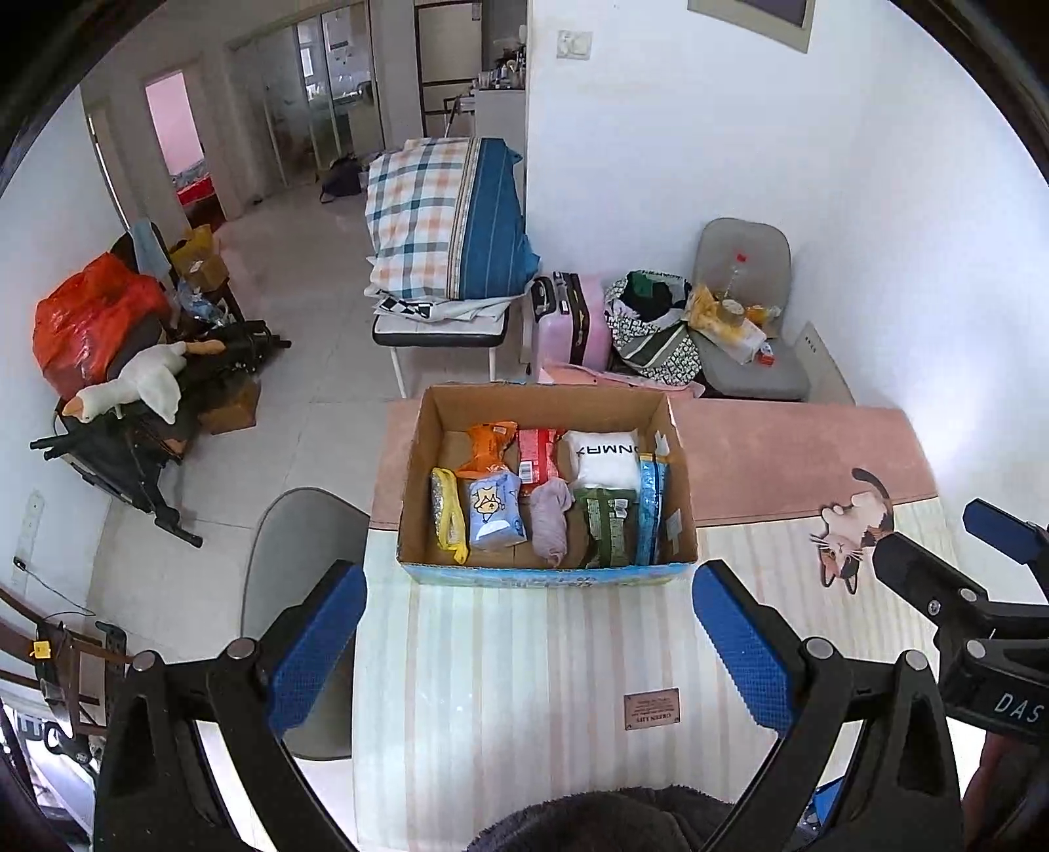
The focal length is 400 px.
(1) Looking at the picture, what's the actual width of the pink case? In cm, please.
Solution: around 21.6 cm
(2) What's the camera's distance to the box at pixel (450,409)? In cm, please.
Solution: around 58.4 cm
